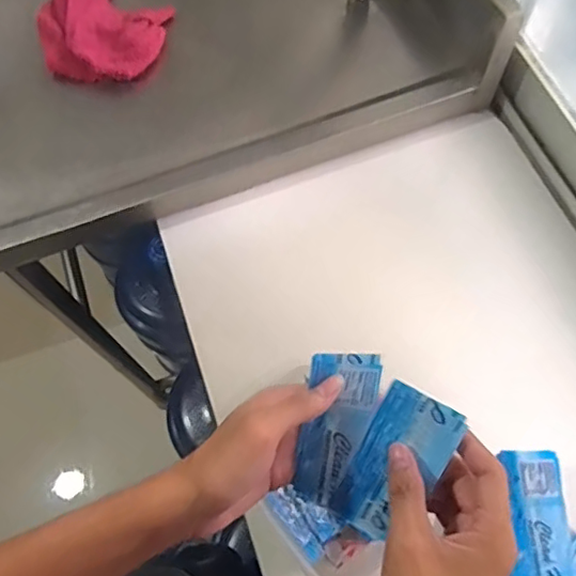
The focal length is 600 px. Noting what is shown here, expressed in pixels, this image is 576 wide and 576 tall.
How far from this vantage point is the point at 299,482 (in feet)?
1.334

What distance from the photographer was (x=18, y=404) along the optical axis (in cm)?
150.9

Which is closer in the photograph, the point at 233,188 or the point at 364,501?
the point at 364,501

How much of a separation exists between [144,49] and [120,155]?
132 mm

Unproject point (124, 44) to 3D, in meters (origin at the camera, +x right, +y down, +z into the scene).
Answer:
(-0.189, -0.282, 0.675)

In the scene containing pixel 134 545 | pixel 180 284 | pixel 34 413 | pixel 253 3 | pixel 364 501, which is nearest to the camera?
pixel 134 545

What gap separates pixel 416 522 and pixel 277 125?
1.517 feet

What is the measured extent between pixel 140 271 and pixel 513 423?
77.7 centimetres

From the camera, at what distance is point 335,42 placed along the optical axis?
0.774 m

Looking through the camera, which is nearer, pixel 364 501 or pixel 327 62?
pixel 364 501

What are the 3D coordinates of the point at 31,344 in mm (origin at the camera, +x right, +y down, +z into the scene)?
(-653, 144, 1502)

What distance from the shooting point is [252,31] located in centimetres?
71.9

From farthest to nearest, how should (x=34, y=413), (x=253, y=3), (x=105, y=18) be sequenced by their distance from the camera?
1. (x=34, y=413)
2. (x=253, y=3)
3. (x=105, y=18)

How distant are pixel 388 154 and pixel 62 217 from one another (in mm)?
367

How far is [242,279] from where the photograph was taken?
631mm

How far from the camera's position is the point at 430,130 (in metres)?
0.692

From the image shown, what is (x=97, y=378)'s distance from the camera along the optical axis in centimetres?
160.9

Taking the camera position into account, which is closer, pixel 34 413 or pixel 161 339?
pixel 161 339

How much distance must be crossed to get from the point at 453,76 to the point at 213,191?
29.6 cm

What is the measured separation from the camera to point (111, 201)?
0.634 m

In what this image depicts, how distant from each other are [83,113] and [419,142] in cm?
39.9

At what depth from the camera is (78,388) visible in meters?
1.590

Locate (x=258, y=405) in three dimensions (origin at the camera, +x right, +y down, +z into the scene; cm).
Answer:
(-1.9, 7.2, 36.9)
